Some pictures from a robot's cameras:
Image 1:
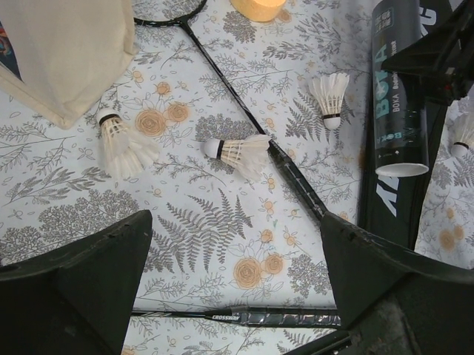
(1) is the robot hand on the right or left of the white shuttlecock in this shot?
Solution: left
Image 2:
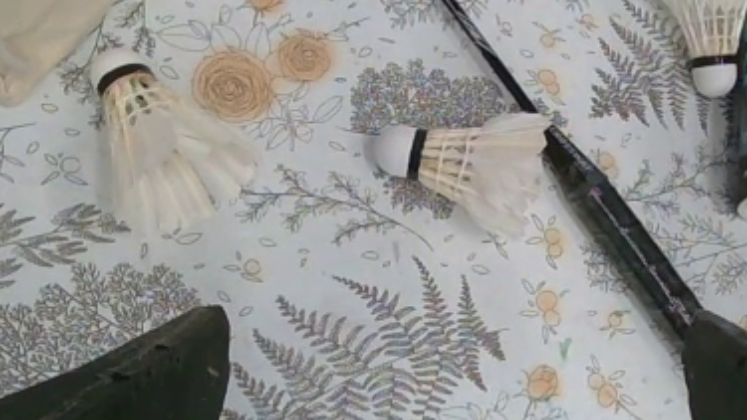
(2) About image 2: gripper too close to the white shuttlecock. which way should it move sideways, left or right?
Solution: left
